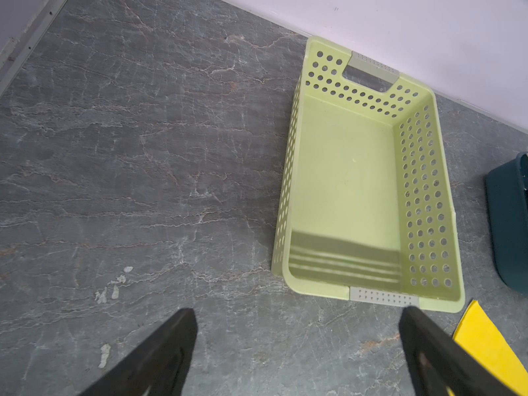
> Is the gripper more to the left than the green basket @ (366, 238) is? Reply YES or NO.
YES.
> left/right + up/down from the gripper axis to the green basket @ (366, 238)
107 mm to the right and 108 mm down.
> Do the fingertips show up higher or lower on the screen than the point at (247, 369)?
Higher.
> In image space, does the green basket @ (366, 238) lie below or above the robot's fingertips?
Above.
